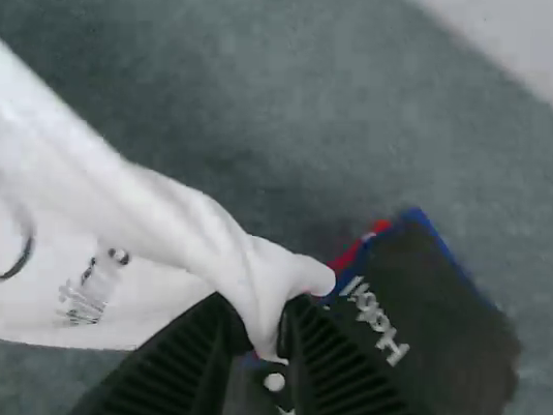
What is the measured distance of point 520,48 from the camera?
47.1 cm

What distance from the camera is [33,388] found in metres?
0.272

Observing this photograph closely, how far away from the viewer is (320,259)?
1.184 ft

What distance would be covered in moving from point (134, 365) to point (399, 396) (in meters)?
0.052

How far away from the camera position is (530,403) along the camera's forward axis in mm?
414

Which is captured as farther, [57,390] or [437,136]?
[437,136]

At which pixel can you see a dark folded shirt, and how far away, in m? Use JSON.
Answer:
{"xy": [439, 332], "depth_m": 0.317}

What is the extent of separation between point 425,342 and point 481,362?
0.047 metres

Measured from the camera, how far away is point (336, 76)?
408 millimetres

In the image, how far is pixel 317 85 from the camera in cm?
39.8

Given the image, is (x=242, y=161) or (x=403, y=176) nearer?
(x=242, y=161)

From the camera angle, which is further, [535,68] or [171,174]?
[535,68]

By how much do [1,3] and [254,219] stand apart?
8.60 inches

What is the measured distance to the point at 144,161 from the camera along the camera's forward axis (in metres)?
0.325

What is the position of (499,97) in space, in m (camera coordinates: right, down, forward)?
(0.235, -0.115, 0.487)

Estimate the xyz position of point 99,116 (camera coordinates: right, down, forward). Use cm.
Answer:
(-11.8, -6.1, 32.1)

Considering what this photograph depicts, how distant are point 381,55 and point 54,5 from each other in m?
0.271

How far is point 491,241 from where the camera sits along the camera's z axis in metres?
0.439
